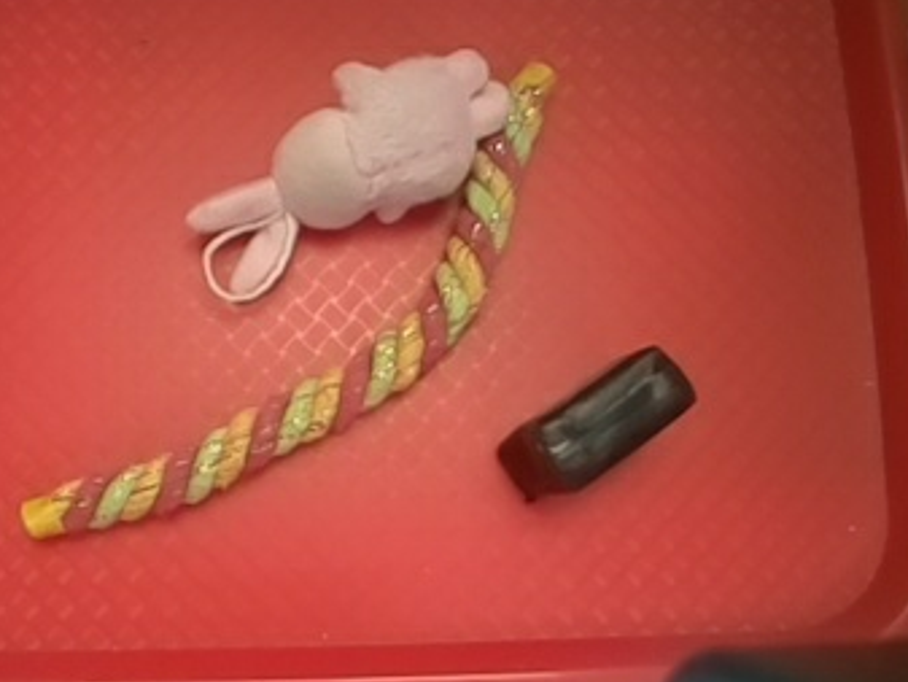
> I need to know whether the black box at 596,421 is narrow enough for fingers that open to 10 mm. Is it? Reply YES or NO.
NO
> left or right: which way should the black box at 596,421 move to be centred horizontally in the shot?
left
